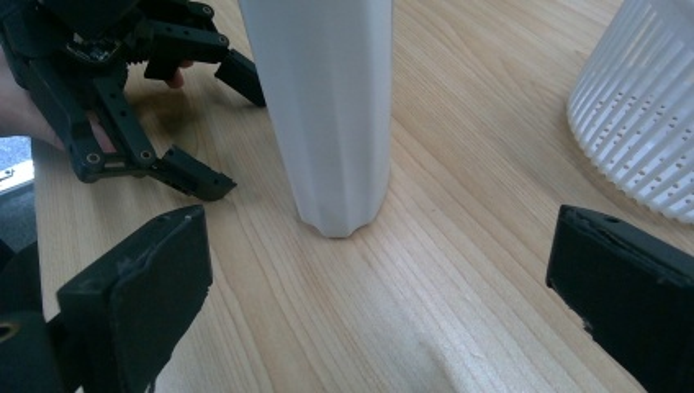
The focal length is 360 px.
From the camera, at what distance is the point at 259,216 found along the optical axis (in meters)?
0.208

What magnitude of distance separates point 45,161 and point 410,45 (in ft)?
0.929

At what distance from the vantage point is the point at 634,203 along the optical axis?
196mm

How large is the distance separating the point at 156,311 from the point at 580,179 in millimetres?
226

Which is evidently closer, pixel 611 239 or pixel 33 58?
pixel 611 239

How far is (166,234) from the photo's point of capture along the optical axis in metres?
0.069

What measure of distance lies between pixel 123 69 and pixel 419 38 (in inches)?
8.62

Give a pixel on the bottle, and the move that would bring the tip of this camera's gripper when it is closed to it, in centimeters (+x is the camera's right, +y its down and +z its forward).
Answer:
(328,115), offset (-1.6, -3.6, 2.0)

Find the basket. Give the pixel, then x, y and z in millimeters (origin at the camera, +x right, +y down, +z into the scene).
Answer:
(639,105), at (139, -43, 167)

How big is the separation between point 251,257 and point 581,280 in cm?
15.7

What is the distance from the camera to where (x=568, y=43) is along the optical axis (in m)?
0.279

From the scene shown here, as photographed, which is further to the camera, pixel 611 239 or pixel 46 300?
pixel 46 300

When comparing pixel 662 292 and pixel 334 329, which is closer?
pixel 662 292

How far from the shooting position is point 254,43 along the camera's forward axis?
119mm

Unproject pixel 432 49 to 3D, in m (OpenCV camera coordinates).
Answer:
(0.070, -0.118, 0.286)

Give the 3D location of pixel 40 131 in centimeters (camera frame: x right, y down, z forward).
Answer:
(-16.8, -3.5, 19.3)

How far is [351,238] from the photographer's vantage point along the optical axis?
19.7cm

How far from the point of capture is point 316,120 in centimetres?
13.4

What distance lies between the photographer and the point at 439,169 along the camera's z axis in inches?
8.61
